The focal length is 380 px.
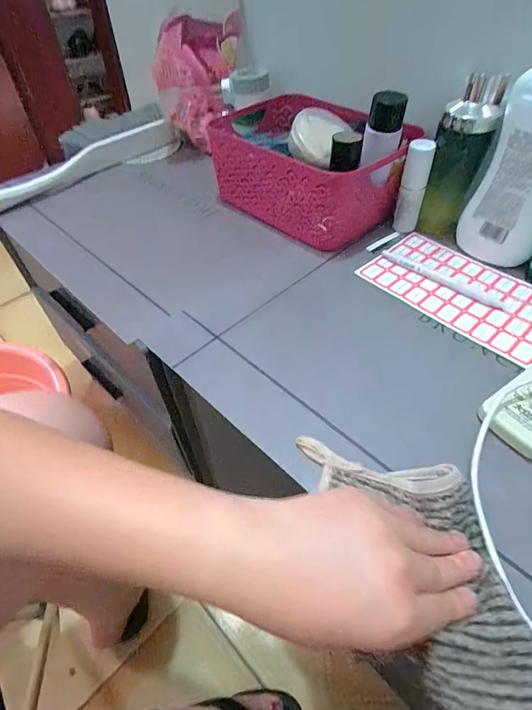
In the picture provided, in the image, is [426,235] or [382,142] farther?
[426,235]

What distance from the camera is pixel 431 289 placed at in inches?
16.47

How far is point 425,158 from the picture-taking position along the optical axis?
0.418 m

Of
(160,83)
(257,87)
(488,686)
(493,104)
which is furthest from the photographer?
(160,83)

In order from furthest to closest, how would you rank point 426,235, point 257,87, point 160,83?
1. point 160,83
2. point 257,87
3. point 426,235

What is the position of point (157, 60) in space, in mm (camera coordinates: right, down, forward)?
(-161, -438, 572)

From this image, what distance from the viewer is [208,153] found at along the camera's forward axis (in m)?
0.660

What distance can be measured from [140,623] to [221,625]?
13.2cm

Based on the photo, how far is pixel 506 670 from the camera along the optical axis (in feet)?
0.675

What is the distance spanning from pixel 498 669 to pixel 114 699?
59.7cm

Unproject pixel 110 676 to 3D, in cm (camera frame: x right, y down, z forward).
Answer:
(-23.4, 48.2, 57.7)

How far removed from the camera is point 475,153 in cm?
41.3

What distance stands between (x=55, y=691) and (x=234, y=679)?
0.260 meters

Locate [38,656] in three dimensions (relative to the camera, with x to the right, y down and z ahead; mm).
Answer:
(-349, 462, 588)

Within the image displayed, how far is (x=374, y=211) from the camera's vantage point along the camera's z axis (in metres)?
0.465

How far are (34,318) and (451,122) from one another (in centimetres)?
113.9

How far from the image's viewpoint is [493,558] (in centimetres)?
24.1

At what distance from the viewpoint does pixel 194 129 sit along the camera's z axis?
2.173 feet

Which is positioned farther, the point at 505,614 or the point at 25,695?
the point at 25,695

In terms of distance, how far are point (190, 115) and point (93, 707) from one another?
3.047ft

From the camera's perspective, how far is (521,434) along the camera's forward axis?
0.292m

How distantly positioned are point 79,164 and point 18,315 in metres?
0.702

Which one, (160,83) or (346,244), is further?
(160,83)
